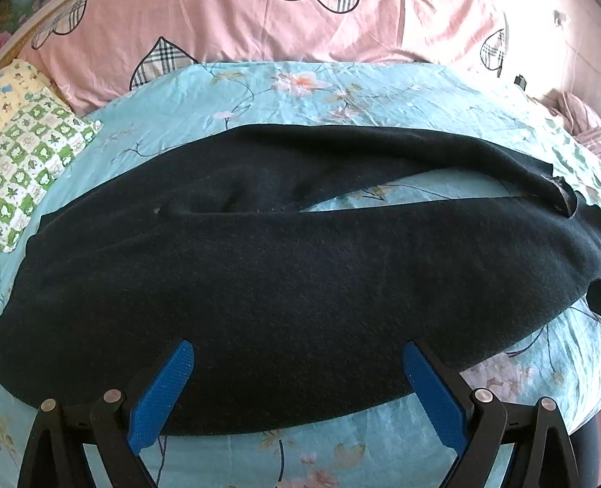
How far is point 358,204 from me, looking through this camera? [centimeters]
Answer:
That's 22.6 cm.
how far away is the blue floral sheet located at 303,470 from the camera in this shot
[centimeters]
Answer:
Close to 10.3 cm.
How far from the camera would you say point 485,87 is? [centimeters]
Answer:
Roughly 45.2 cm from the viewpoint.
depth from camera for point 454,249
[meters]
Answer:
0.163 m, roughly.
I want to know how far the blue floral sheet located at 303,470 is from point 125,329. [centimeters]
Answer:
The distance is about 14.5 cm.
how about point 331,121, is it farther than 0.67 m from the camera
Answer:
No.
